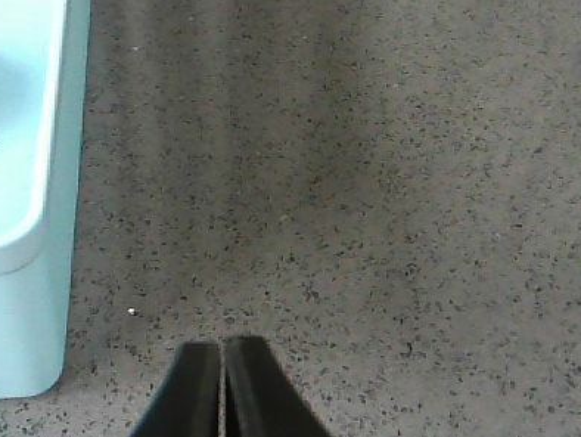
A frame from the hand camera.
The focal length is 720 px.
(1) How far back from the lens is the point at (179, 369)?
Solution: about 9.9cm
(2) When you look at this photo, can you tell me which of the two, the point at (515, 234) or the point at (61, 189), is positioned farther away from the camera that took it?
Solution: the point at (515, 234)
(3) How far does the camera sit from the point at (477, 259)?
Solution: about 33.8cm
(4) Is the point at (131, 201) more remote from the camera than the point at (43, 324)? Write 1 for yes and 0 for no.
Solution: 1
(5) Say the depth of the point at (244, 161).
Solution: about 37.0cm
